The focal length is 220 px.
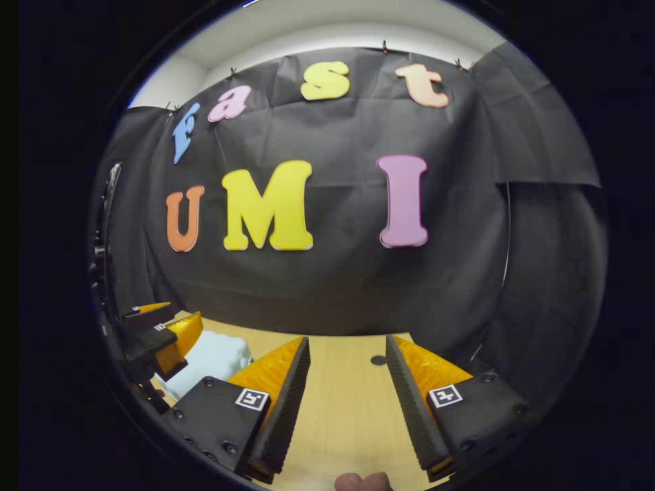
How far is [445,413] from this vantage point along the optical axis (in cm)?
4.7

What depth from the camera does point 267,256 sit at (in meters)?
0.76

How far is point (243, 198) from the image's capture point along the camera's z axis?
0.75m

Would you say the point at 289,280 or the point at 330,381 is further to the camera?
the point at 289,280

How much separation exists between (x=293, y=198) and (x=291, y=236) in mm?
143

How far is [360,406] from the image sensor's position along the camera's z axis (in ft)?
1.42

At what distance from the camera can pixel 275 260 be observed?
2.490 ft

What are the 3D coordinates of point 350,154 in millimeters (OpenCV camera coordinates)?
(69, -339, 673)

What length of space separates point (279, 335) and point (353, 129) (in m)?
0.90

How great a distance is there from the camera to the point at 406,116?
0.64 metres

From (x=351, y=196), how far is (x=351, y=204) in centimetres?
3.0

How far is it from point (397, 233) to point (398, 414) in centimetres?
60.5

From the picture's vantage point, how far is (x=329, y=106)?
26.09 inches

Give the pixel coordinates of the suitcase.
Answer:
(213, 359)

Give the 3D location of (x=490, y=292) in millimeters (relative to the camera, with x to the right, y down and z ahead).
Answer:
(639, 192, 689)

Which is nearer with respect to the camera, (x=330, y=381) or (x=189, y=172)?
(x=330, y=381)

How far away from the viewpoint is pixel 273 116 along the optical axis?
69.9 cm
